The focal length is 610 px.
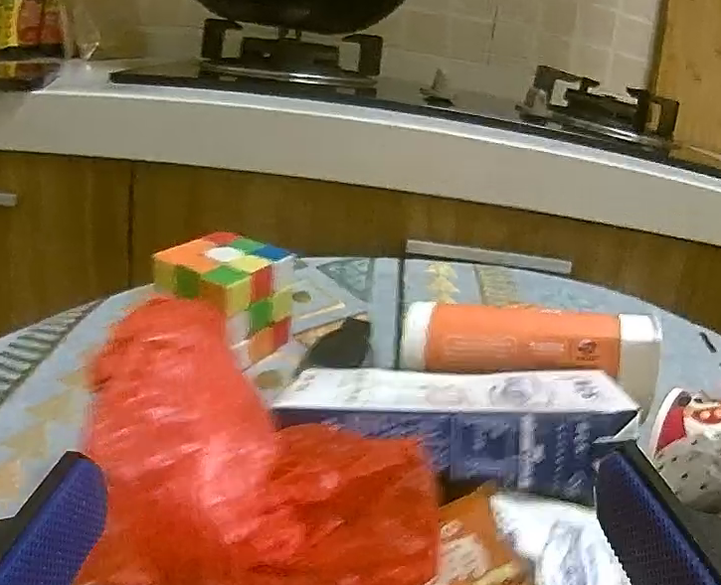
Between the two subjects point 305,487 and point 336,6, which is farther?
point 336,6

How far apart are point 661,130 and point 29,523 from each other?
879mm

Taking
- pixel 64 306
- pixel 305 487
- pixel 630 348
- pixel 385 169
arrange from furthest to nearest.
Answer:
1. pixel 64 306
2. pixel 385 169
3. pixel 630 348
4. pixel 305 487

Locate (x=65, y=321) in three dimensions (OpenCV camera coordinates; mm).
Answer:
(-179, 18, 341)

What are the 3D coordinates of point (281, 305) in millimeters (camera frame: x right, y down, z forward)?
(-43, 7, 335)

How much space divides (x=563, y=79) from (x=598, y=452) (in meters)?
0.683

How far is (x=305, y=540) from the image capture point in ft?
0.555

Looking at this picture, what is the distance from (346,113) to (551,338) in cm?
27.2

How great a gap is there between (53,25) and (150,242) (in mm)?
525

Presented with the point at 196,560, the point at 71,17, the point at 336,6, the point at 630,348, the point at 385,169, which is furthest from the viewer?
the point at 71,17

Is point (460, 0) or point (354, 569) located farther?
point (460, 0)

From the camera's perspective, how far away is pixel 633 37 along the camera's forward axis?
96.0 centimetres

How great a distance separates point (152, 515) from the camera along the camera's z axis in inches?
6.01

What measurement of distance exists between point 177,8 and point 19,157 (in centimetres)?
60.0

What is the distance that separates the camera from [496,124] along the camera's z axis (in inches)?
21.08

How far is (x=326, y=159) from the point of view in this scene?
0.456 metres

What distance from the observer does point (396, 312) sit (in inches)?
15.85

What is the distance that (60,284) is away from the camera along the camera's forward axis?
49.7cm

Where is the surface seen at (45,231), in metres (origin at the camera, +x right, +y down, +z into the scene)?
(-0.272, -0.052, 0.478)

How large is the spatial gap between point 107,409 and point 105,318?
208 millimetres

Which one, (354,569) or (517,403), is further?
(517,403)

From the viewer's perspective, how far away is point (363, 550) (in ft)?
0.535

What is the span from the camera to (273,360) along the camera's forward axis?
0.336 meters
